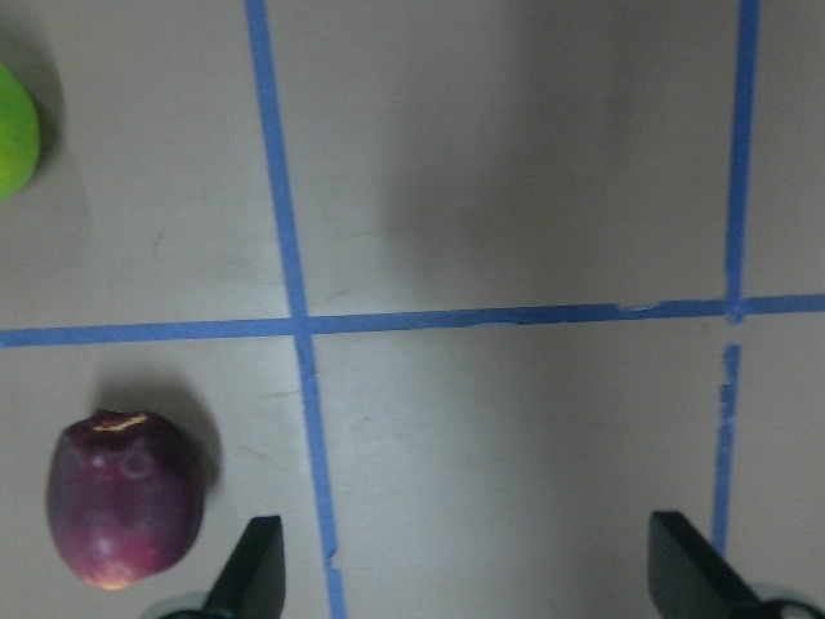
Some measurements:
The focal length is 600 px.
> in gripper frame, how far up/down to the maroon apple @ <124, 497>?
0.046 m down
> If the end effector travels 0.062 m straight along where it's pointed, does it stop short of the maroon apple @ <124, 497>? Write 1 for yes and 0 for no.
1
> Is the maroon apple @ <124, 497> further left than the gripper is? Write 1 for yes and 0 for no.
1
